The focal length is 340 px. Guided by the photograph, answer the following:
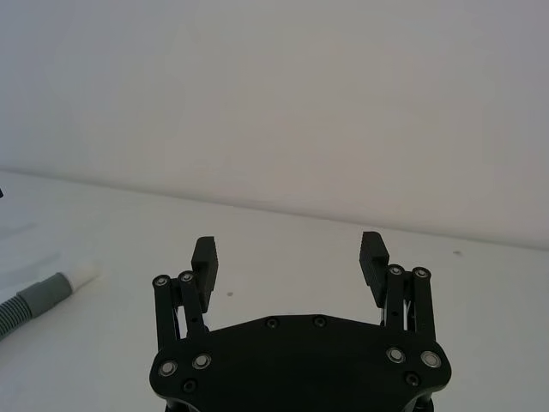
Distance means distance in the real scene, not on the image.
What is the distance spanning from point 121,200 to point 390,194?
41.0 cm

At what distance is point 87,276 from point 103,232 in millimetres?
91

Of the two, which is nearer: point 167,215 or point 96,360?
point 96,360

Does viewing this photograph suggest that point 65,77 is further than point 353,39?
Yes

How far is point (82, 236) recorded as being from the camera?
1.483 feet

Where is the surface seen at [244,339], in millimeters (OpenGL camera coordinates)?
(-11, -45, -114)

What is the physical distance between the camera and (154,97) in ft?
1.609

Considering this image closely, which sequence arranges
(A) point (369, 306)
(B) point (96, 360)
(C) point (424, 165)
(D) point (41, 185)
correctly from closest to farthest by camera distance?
1. (B) point (96, 360)
2. (A) point (369, 306)
3. (C) point (424, 165)
4. (D) point (41, 185)

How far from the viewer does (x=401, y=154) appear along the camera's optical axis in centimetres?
44.5

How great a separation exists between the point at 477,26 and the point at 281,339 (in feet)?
1.327

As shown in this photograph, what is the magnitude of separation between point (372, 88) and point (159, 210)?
0.346 metres

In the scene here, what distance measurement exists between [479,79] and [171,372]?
42.8 cm

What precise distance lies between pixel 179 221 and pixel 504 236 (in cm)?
46.2

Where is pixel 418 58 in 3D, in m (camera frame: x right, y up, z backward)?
(0.163, 0.169, -0.383)

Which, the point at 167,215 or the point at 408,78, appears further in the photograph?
the point at 167,215

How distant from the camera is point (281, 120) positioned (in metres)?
0.460

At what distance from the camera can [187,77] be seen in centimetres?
46.2

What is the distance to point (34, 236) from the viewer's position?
0.448 metres

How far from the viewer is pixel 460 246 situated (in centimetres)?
45.3

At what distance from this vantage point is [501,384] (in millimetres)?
288

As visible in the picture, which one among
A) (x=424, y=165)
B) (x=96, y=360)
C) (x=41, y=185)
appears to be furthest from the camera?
(x=41, y=185)

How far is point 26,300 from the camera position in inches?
12.86

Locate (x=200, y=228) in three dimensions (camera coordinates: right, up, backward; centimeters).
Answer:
(-10.7, -3.2, -47.5)
